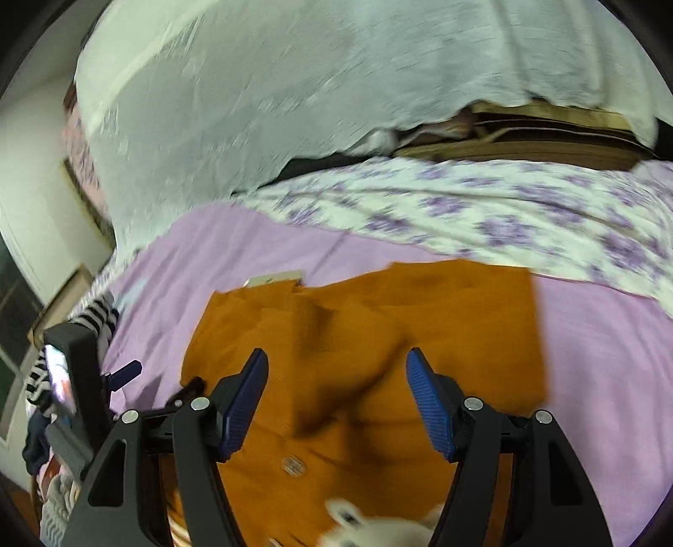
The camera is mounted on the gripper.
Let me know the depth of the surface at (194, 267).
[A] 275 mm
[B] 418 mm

[B] 418 mm

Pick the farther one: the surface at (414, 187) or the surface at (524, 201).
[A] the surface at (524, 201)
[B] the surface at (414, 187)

[B] the surface at (414, 187)

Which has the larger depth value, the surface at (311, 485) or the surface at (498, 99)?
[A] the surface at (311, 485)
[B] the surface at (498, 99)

[B] the surface at (498, 99)

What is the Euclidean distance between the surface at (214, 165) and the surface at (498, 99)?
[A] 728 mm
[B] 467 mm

[A] 728 mm

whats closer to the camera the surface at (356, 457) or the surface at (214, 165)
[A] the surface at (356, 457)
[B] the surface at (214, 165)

[A] the surface at (356, 457)

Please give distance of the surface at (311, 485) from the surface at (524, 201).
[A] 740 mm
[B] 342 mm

[B] 342 mm

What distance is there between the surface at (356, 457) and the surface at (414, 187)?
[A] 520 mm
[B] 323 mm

[B] 323 mm

